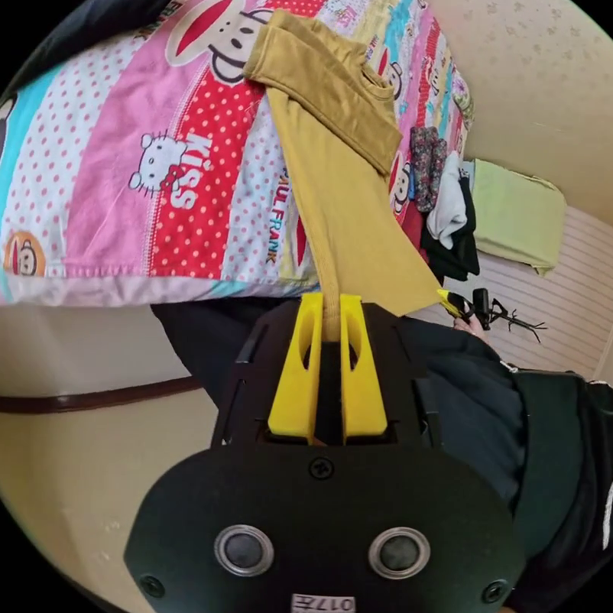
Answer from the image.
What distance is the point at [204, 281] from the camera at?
It's about 40.1 cm away.
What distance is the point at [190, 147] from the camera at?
It's about 28.9 cm away.
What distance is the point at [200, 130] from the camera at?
It's about 28.5 cm away.
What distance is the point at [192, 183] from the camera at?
It's about 31.6 cm away.
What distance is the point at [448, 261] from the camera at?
It's about 94.4 cm away.
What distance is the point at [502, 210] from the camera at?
It's about 168.7 cm away.
